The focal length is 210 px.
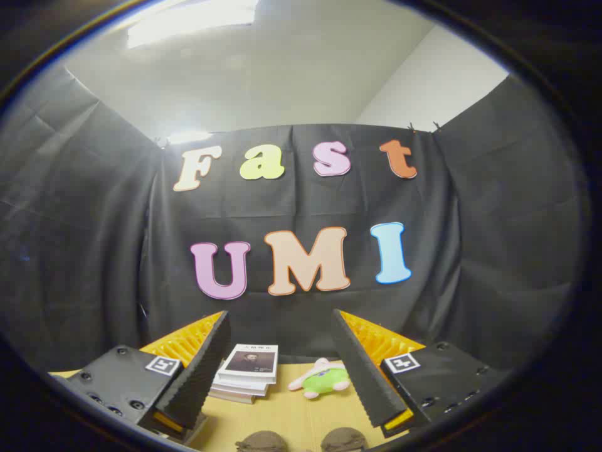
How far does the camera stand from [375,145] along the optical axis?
1060 mm

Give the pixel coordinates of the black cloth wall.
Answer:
(80, 251)

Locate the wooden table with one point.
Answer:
(293, 417)

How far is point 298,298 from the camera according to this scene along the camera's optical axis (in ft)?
2.739

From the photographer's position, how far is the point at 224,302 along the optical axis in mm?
848

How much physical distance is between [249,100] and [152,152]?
54.37 inches

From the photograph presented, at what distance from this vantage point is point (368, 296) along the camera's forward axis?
81.3cm

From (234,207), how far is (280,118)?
188.0 centimetres

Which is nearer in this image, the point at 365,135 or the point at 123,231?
the point at 123,231

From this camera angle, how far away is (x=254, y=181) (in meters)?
1.027

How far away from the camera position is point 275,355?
563 millimetres

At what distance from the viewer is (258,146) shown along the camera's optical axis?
110.3cm

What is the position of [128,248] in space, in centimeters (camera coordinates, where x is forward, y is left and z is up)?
(78.9, 89.0, -12.7)

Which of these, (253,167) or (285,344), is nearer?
(285,344)

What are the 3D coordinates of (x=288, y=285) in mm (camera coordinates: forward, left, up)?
(852, 53, -296)

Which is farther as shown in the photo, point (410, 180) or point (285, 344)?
point (410, 180)

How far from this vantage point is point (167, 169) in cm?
110.2

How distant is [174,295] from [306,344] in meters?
0.710

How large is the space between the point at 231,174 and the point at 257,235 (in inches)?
17.08
